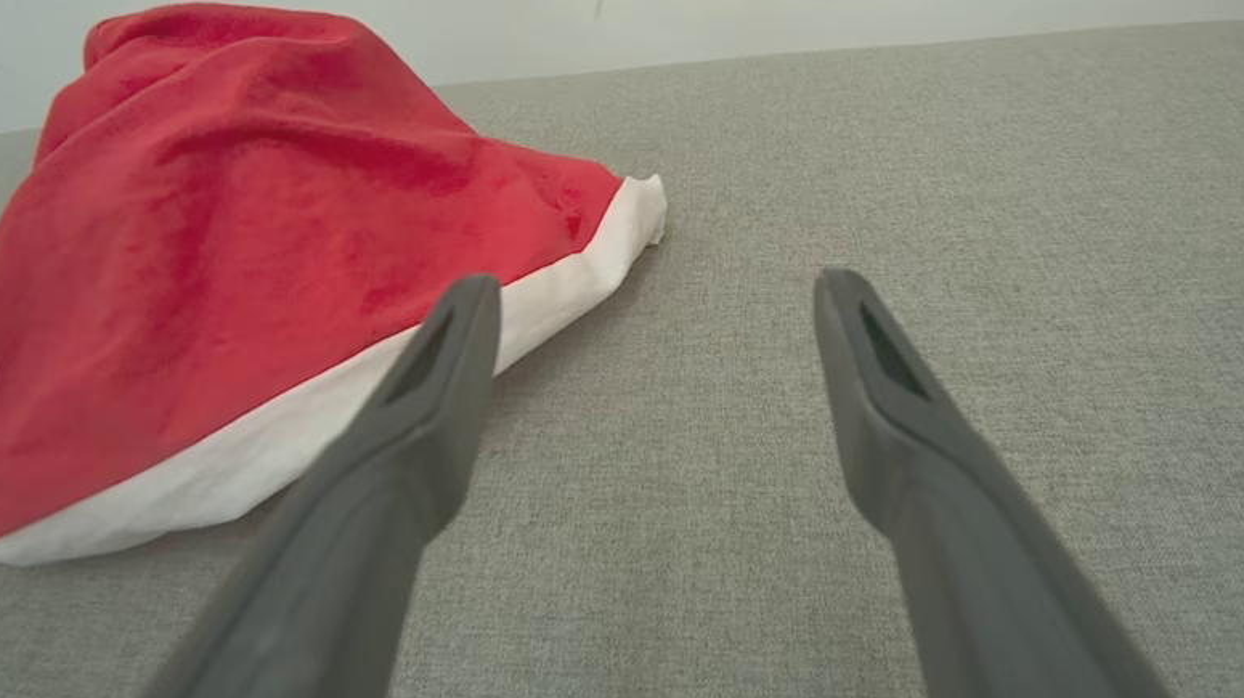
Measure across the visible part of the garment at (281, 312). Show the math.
Real span ~ 15.5 cm
Endpoints: (168, 530), (409, 69)
Span in the image = sqrt((409 - 168)**2 + (530 - 69)**2) = 520 px
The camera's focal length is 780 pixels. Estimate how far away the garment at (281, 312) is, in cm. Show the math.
Depth = focal length * real span / span in the image = 780 * 15.5 / 520 = 23.2 cm
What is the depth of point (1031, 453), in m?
0.206
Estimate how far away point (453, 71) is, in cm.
67.8
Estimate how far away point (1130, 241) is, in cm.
26.6
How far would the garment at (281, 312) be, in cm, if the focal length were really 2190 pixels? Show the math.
Depth = focal length * real span / span in the image = 2190 * 15.5 / 520 = 65.3 cm
